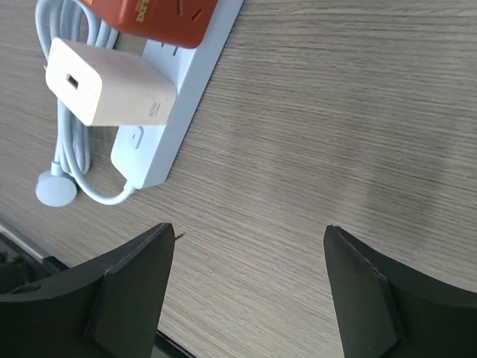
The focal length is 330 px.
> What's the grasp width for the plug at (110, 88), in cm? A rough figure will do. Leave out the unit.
8
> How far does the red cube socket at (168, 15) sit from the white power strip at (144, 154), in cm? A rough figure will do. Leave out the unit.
11
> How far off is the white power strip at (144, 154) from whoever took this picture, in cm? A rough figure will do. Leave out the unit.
25
